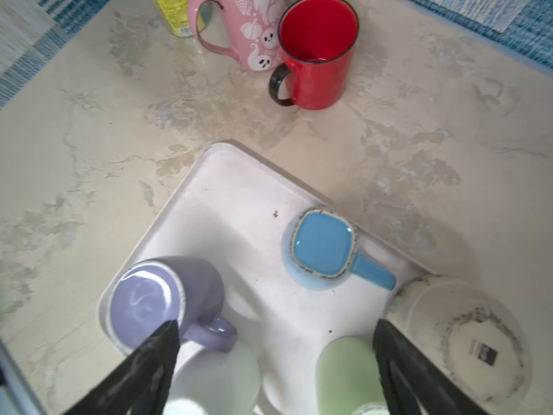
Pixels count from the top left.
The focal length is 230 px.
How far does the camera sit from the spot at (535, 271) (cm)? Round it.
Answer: I'd estimate 25 centimetres.
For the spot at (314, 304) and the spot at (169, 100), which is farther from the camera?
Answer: The spot at (169, 100) is the more distant one.
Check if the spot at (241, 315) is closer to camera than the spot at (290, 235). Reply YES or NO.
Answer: NO
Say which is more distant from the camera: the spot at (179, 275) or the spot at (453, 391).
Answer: The spot at (179, 275), it's more distant.
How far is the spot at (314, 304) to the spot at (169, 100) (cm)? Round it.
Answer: Best guess: 35 centimetres.
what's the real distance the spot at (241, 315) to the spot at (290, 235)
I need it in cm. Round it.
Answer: That's roughly 14 centimetres.
